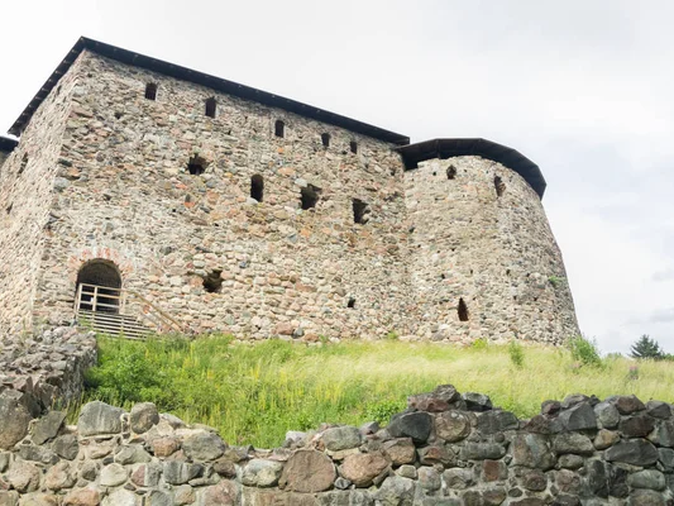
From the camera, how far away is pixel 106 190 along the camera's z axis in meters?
15.0

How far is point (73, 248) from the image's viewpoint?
14.0 m

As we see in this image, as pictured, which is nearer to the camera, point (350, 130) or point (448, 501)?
point (448, 501)

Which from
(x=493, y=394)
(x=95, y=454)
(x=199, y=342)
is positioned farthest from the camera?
(x=199, y=342)

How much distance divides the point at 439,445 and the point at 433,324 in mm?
13247

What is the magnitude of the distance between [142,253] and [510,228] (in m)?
12.2

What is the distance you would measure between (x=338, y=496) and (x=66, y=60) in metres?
16.0

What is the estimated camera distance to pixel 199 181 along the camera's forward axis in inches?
654

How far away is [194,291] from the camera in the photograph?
50.4 ft

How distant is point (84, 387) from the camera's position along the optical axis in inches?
380

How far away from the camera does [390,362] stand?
577 inches

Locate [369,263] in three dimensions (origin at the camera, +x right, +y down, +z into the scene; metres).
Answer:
(1.07, 0.35, 19.08)

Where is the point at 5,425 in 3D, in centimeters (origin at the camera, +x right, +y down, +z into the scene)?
(-299, 156, 522)

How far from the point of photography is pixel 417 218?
813 inches

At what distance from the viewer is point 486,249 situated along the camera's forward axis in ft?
64.2

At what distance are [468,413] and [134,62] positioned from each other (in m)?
15.1

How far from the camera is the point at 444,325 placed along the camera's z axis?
18.8 metres

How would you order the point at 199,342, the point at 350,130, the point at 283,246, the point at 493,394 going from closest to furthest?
the point at 493,394 < the point at 199,342 < the point at 283,246 < the point at 350,130

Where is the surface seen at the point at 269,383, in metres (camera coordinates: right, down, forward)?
(-1.27, 2.49, 11.13)

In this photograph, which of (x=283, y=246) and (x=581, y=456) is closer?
(x=581, y=456)

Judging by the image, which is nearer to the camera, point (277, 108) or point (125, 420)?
point (125, 420)

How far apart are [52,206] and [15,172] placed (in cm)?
448

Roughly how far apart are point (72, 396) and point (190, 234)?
7488 millimetres
